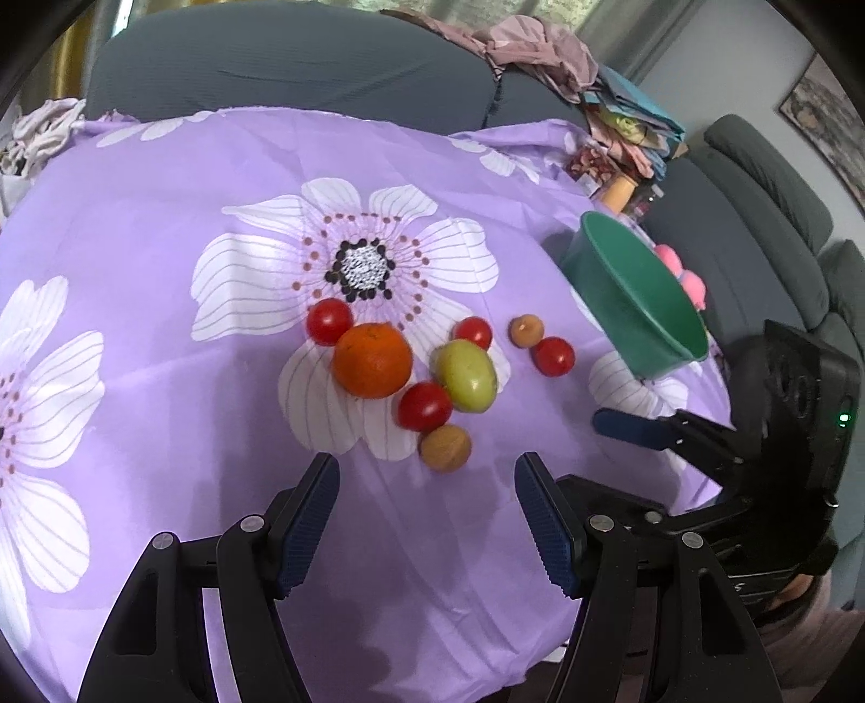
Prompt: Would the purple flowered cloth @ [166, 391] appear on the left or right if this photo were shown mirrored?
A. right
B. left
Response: A

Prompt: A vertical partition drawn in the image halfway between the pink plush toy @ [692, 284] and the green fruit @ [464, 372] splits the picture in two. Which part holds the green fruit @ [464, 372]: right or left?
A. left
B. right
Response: A

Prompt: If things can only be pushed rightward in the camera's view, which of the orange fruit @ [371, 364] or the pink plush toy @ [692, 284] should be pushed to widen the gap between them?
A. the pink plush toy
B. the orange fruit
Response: A

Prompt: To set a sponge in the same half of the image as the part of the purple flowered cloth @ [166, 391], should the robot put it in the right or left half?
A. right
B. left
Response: B

